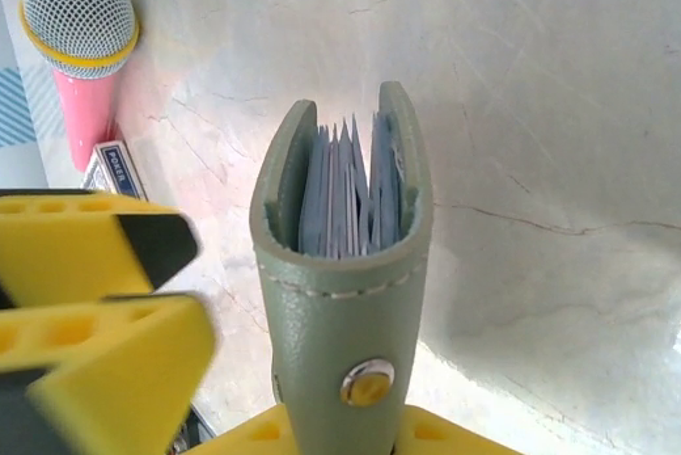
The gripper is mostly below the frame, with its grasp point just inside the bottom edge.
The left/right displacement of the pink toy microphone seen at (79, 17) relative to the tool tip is 4.8 inches to the left.
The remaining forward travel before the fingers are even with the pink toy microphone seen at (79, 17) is 7.3 inches.
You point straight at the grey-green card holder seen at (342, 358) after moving 0.0 inches to the left and 1.4 inches up.
